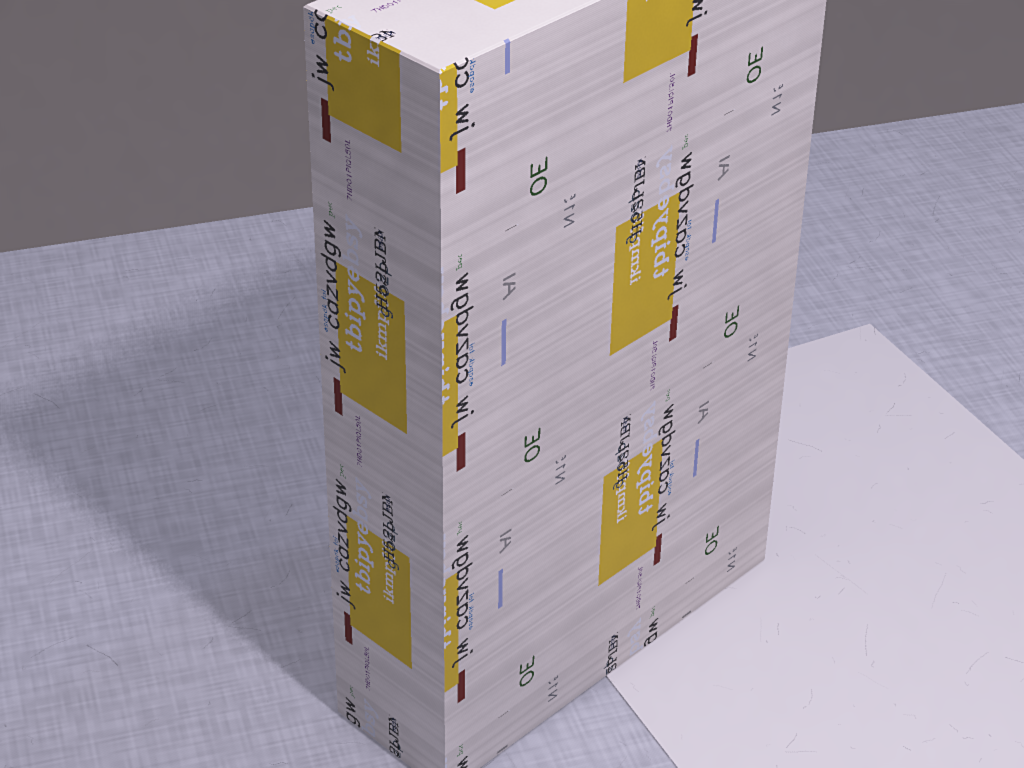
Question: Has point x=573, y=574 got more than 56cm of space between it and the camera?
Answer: yes

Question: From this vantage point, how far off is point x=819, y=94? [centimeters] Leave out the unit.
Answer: 302.4

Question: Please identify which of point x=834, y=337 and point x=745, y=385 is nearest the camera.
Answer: point x=745, y=385

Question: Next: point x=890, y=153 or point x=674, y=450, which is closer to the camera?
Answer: point x=674, y=450

